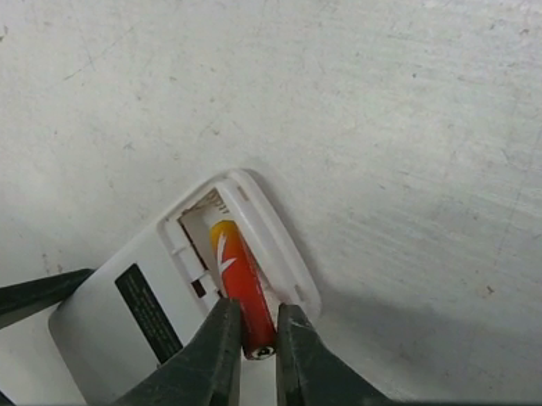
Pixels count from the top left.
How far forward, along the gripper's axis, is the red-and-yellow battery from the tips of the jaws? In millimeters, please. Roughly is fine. about 13 mm
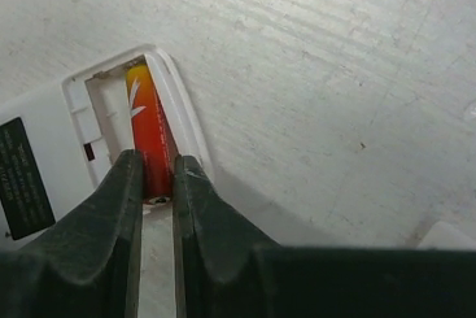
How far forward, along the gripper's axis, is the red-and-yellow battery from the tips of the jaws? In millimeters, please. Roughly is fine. about 9 mm
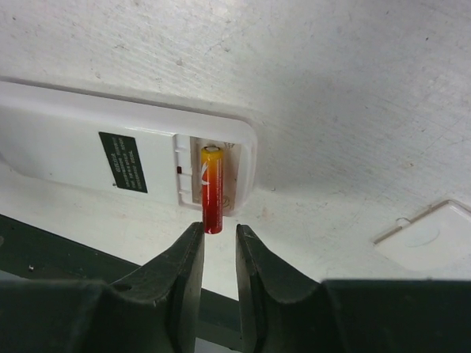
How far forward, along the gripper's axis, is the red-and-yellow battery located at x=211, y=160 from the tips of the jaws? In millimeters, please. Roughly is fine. about 13 mm
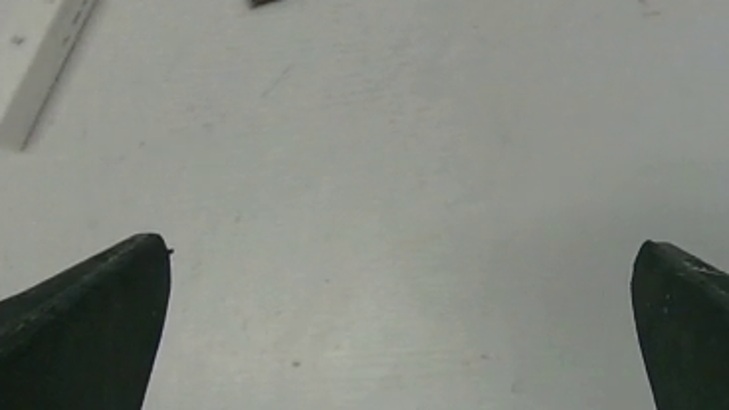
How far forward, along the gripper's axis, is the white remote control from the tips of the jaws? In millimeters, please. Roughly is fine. about 216 mm
